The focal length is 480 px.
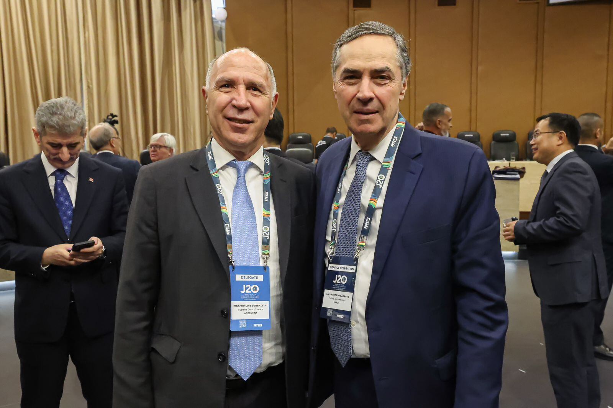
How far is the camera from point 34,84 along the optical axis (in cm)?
757

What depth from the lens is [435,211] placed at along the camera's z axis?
1.38 metres

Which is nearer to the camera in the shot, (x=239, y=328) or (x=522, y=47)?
(x=239, y=328)

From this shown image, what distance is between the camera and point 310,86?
10.6 meters

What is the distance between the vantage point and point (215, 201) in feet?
4.87

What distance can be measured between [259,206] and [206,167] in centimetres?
21

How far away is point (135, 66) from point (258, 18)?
303cm

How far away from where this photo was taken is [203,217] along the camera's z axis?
1448mm

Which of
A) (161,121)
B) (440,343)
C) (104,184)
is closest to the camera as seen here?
(440,343)

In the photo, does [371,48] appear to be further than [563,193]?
No

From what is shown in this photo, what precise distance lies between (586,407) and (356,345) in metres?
2.01

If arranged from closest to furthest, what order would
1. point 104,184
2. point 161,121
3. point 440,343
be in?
point 440,343 → point 104,184 → point 161,121

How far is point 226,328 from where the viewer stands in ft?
4.63

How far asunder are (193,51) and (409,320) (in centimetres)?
889

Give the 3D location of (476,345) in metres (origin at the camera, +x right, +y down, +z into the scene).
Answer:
(0.47, 0.40, 1.34)

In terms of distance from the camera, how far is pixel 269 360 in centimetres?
149

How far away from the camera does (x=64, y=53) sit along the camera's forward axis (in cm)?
784

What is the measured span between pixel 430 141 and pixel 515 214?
19.1 ft

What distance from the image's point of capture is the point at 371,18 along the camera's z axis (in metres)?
10.4

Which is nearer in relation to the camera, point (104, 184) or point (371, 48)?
point (371, 48)

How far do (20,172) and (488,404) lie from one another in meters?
2.22

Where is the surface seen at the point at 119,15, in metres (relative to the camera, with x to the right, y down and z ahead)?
(-3.25, -3.27, 8.38)

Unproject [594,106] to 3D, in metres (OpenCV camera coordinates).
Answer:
(6.31, -2.13, 10.60)
